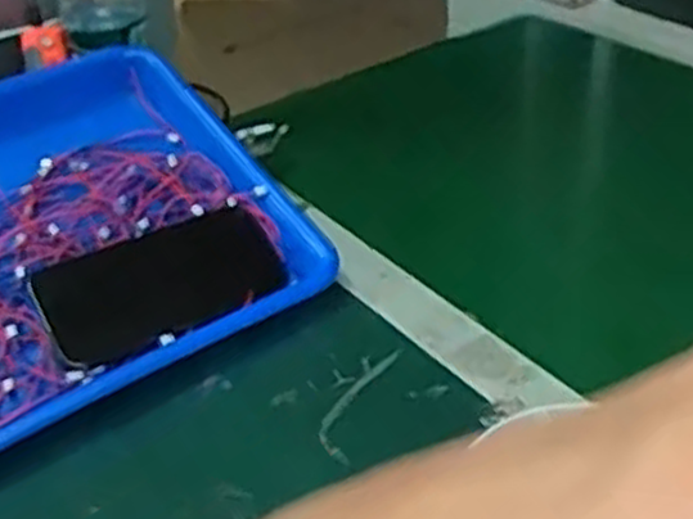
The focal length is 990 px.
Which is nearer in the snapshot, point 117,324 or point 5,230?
point 117,324

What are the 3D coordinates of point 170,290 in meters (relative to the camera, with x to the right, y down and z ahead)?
(-0.100, 0.018, 0.559)

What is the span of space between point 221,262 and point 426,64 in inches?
15.32

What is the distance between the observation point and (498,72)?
972 millimetres

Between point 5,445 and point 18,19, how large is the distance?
1.311 feet

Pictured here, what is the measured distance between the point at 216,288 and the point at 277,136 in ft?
0.745

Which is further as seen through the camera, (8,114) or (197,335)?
(8,114)

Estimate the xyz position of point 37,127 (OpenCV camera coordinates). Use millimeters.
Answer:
(-212, -90, 664)

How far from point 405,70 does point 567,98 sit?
24.6 centimetres

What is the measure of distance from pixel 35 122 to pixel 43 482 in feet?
0.901

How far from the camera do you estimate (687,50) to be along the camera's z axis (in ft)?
3.284

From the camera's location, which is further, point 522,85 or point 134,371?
point 522,85

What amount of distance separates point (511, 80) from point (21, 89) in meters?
0.513

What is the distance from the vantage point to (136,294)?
55.1 cm

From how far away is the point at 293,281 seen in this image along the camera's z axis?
59.2 cm

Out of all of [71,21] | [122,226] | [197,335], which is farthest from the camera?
[71,21]

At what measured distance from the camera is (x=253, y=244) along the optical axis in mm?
600

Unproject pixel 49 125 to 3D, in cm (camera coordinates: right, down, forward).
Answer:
(-20.5, -9.3, 66.8)

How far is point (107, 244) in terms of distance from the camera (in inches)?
23.56

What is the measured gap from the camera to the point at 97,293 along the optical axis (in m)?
0.540

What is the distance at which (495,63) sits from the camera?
96.9 centimetres

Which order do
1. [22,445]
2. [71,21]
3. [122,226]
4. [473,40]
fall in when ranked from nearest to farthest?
[22,445] < [122,226] < [71,21] < [473,40]

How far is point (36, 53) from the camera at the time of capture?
2.305ft
